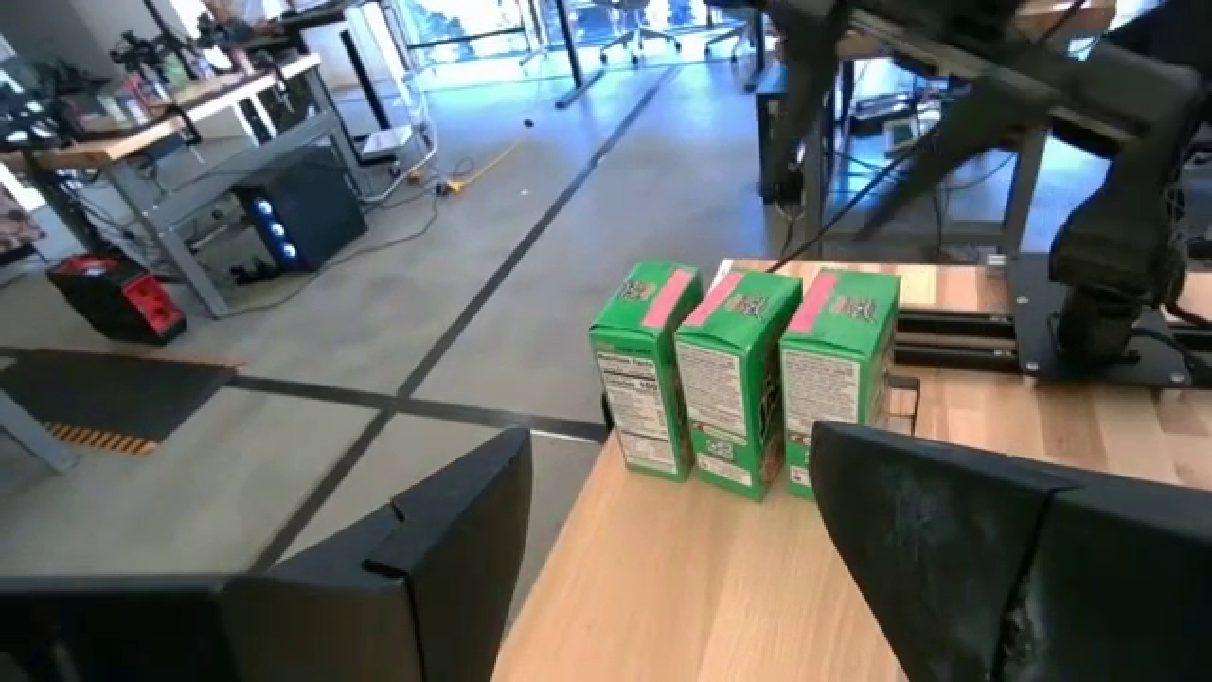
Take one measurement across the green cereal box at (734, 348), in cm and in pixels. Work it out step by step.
Physical size ≈ 13.0 cm
Opposite edges: (719, 483), (743, 272)
Size in pixels = √((743 − 719)² + (483 − 272)²) = 212 px
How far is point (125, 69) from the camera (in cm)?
300.4
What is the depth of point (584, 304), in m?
2.397
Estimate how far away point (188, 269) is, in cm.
281.5
